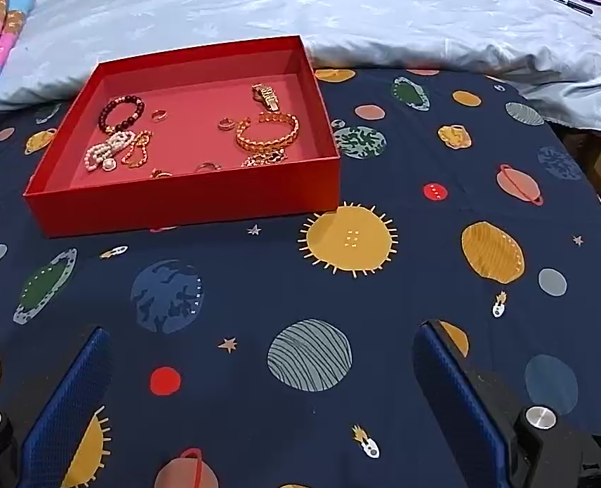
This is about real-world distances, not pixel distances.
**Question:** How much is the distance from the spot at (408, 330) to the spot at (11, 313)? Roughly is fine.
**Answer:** About 28 cm.

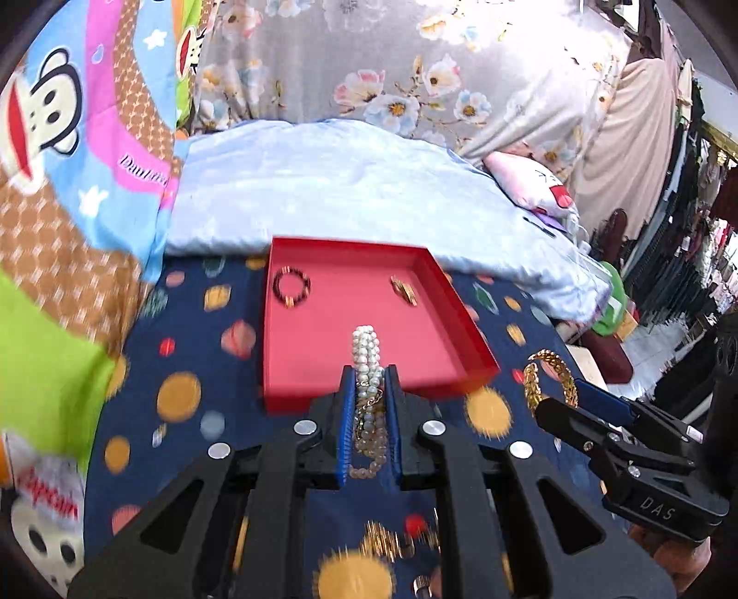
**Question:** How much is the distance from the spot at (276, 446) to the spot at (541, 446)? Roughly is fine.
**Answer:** About 34 cm.

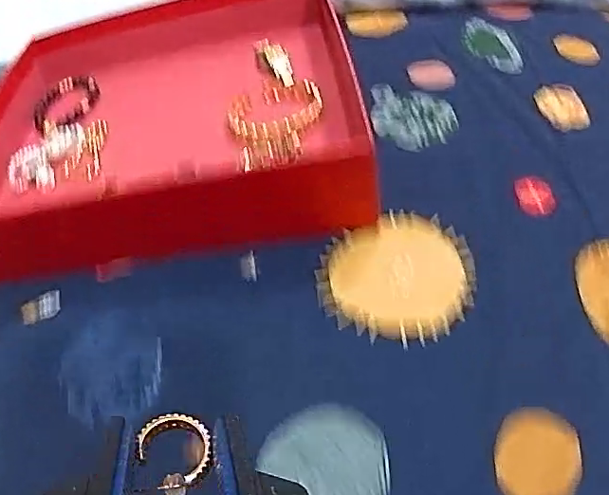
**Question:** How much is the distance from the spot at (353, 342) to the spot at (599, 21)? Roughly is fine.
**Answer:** About 36 cm.

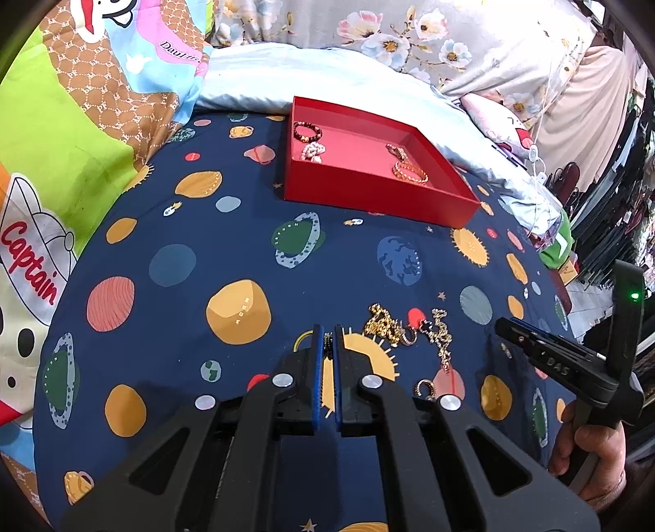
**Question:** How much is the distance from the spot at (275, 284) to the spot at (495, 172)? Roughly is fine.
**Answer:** About 62 cm.

